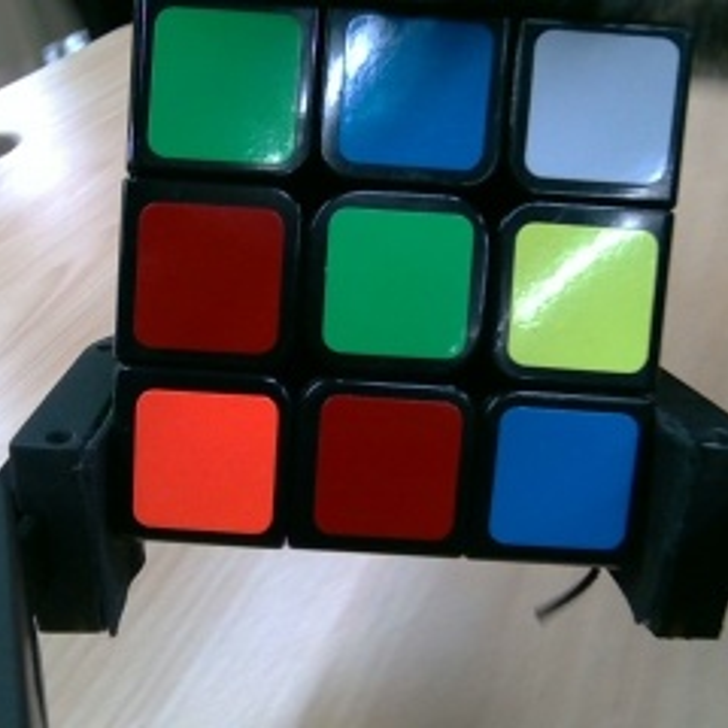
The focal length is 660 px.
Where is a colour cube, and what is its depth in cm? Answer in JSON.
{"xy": [404, 180], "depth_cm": 7.6}
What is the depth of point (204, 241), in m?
0.077
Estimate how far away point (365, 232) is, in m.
0.076
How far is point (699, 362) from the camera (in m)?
0.218
